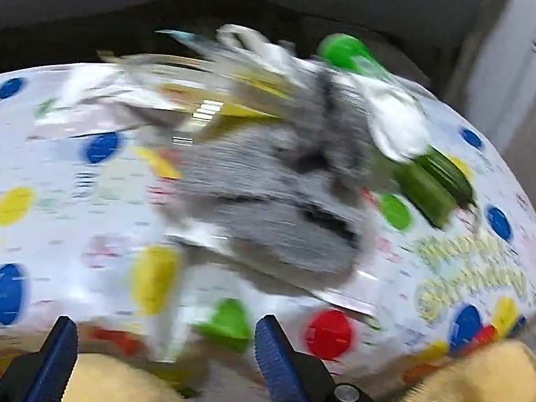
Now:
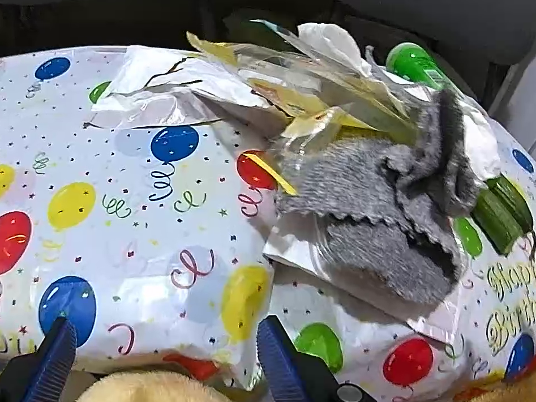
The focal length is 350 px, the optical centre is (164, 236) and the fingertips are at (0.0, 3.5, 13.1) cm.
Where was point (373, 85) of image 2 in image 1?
[269, 75]
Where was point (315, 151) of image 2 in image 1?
[203, 140]
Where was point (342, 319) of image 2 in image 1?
[248, 292]
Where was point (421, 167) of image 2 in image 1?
[307, 143]
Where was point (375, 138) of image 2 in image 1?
[270, 123]
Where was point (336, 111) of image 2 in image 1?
[222, 103]
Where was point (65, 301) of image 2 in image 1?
[6, 284]
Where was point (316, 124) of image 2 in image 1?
[196, 115]
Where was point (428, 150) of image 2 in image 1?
[312, 127]
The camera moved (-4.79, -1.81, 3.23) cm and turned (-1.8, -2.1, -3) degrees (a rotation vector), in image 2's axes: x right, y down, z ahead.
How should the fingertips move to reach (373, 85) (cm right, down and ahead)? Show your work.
In image 1: (269, 75)
Lens distortion: too large to triangulate
Depth ≈ 19.7 cm
Right of the camera ≈ 14.7 cm
Down from the camera ≈ -10.6 cm
From the fingertips = (right, down, depth) - fingertips = (14.7, -10.6, 19.7) - (0.0, 3.5, 13.1) = (14.7, -14.1, 6.6) cm
If I closed now, would that point be between the fingertips? no
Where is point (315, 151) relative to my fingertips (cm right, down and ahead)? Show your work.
In image 1: (203, 140)
Lens distortion: too large to triangulate
Depth ≈ 19.1 cm
Right of the camera ≈ 9.0 cm
Down from the camera ≈ -5.1 cm
From the fingertips = (right, down, depth) - fingertips = (9.0, -5.1, 19.1) - (0.0, 3.5, 13.1) = (9.0, -8.6, 6.0) cm
If I closed now, would that point be between the fingertips? no
